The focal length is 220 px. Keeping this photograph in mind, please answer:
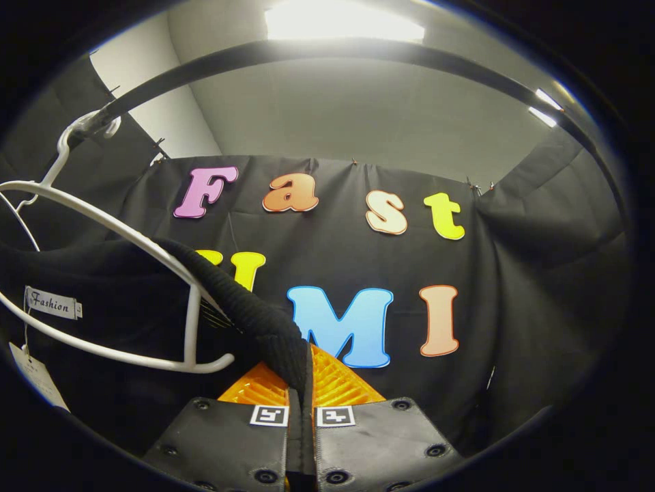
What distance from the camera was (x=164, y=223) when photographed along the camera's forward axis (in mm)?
724

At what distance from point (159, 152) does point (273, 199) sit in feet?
3.078

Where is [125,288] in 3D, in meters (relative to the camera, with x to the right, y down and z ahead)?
(-0.163, 0.038, 0.119)

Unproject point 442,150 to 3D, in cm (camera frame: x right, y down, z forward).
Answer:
(121.2, -110.2, 185.0)

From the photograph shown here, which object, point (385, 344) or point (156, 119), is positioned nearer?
point (385, 344)

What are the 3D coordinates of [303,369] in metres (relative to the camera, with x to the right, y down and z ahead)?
(-0.011, 0.072, 0.096)

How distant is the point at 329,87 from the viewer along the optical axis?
55.81 inches

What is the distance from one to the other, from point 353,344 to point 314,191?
0.645 meters

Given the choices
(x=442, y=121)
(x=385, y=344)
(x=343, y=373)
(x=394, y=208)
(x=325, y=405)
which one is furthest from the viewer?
(x=442, y=121)

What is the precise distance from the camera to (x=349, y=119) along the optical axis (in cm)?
174.3

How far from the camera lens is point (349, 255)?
720 mm

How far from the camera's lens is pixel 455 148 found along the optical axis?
5.817 feet

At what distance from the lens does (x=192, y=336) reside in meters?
0.122

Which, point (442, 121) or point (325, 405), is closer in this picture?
point (325, 405)

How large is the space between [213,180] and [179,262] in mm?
925

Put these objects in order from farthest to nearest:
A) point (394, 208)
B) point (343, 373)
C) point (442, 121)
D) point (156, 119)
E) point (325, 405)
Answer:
point (442, 121) > point (156, 119) > point (394, 208) > point (343, 373) > point (325, 405)

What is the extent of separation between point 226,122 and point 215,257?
200.0cm

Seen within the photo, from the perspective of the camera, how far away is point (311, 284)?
663mm

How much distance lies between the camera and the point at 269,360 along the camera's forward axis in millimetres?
100

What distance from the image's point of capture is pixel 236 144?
2087 mm

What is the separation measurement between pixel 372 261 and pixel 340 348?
0.330 metres

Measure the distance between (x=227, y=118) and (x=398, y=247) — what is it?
2189mm
